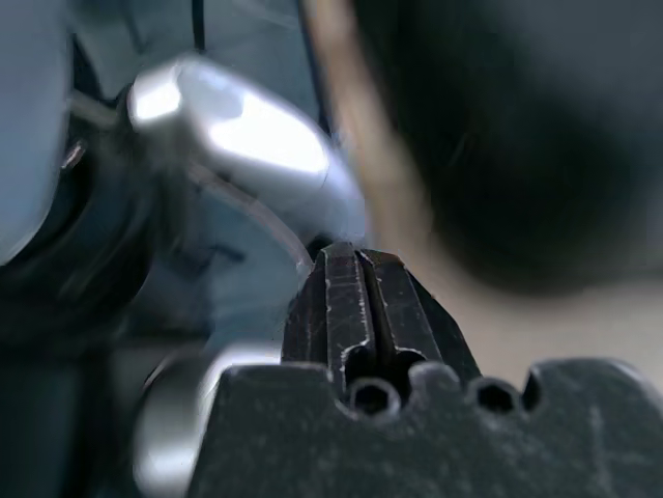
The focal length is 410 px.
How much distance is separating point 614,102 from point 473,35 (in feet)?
0.178

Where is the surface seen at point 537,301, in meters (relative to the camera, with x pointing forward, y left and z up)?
(0.141, -0.071, -0.020)

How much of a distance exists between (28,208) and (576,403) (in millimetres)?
174

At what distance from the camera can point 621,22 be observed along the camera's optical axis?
5.04 inches

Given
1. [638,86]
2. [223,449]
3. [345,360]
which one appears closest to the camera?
[223,449]

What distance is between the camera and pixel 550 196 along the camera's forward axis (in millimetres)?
136

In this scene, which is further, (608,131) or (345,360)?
(608,131)

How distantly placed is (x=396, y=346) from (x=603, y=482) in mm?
30

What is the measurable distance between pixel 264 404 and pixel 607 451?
34 millimetres

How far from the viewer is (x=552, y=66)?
13.5 centimetres

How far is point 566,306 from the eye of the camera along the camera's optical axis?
138mm

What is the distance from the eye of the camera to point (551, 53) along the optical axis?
13.6cm

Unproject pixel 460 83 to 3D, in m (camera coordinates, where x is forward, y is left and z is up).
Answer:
(0.153, -0.049, 0.059)

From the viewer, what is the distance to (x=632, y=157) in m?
0.125

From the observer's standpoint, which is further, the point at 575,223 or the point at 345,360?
the point at 575,223

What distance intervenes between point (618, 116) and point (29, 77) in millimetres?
195

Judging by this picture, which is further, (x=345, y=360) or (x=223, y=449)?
(x=345, y=360)

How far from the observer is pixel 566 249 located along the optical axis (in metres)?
0.134

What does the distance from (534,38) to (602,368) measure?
0.431 ft

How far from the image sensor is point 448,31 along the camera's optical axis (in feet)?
0.519

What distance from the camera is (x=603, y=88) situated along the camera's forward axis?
0.128 meters

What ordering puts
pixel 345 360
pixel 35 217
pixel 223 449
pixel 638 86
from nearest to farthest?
pixel 223 449 < pixel 345 360 < pixel 638 86 < pixel 35 217

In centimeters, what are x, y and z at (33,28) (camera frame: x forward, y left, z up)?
(14.5, 10.6, 7.6)
